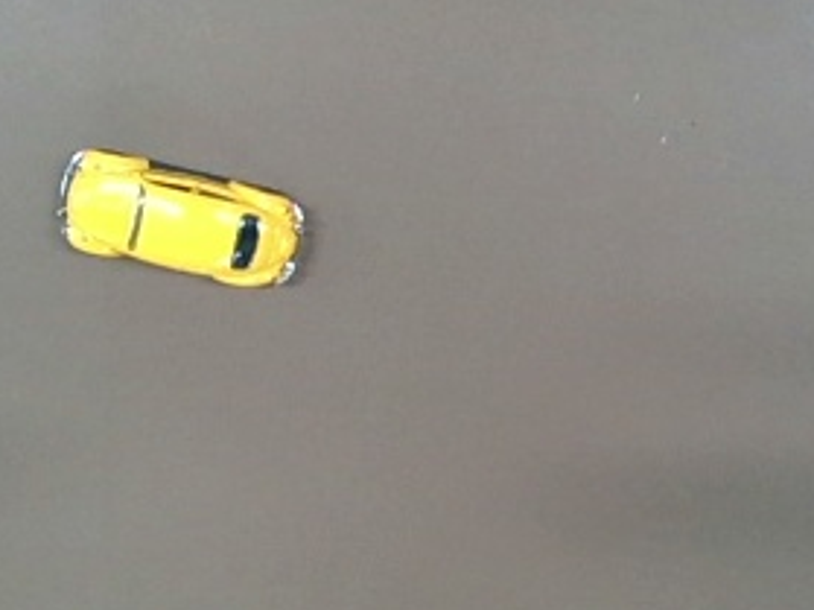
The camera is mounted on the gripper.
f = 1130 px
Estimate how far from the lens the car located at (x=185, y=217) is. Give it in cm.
It's roughly 50.7cm from the lens.
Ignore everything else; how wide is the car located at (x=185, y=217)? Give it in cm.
Maybe 4.6cm.
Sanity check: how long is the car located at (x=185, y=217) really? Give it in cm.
Probably 11.4cm.
